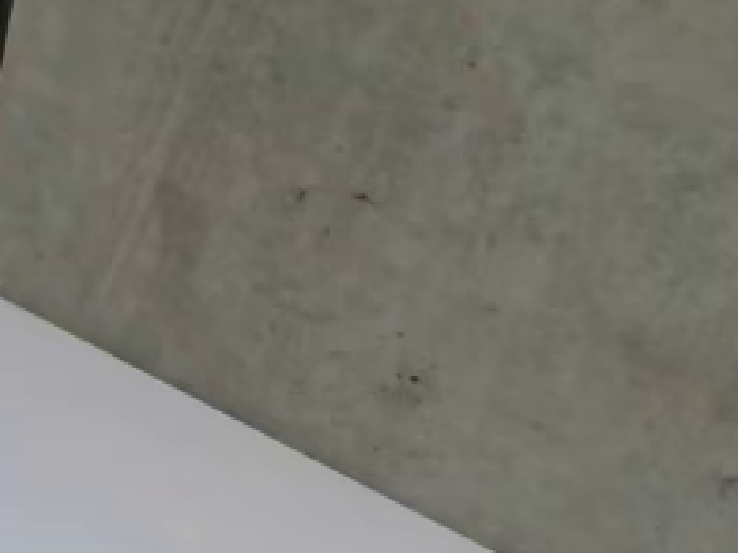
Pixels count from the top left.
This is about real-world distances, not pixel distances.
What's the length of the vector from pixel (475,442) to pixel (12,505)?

Around 27 centimetres.

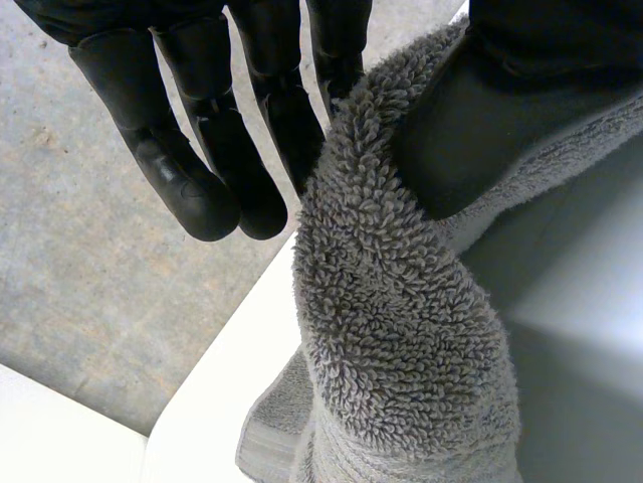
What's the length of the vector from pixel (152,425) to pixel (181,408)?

Around 11 centimetres.

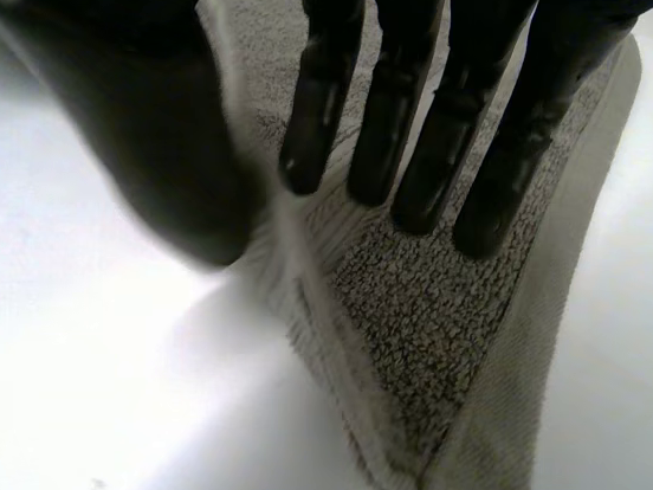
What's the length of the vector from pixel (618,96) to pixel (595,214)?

Around 14 centimetres.

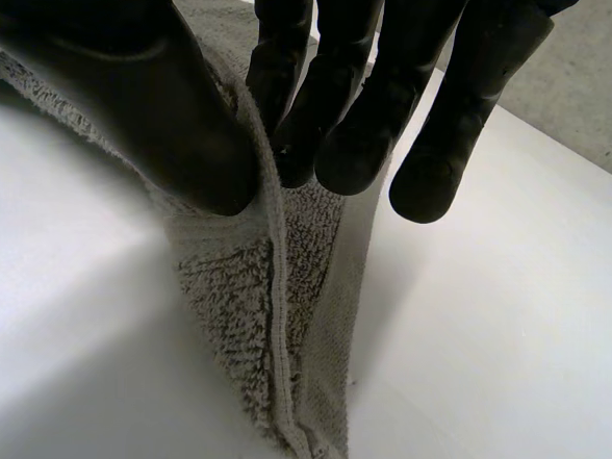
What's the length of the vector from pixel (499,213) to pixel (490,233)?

Around 4 centimetres.

